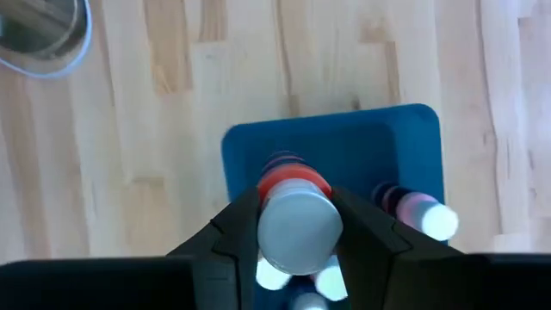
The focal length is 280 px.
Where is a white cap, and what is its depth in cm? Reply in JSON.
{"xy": [299, 222], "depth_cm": 8.3}
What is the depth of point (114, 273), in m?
0.033
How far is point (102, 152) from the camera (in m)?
0.302
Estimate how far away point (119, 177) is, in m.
0.303
